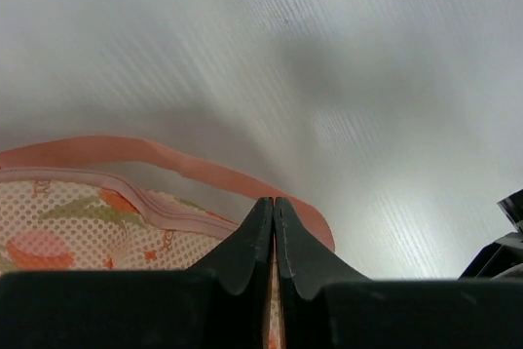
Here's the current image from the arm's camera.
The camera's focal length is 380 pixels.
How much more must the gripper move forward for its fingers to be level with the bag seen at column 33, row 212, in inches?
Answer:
About 0.6 inches, forward only.
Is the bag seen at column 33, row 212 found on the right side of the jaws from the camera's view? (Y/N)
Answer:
N
